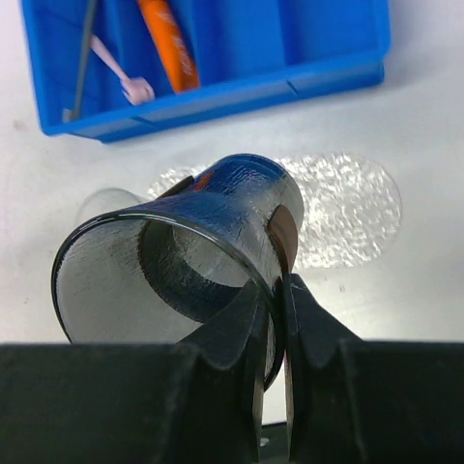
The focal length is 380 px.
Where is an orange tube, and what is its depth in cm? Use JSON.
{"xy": [182, 72], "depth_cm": 39.0}
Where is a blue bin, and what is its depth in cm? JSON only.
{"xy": [263, 53], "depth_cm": 39.7}
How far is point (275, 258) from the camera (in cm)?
14.2
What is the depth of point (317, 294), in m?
0.407
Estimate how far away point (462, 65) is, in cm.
35.4
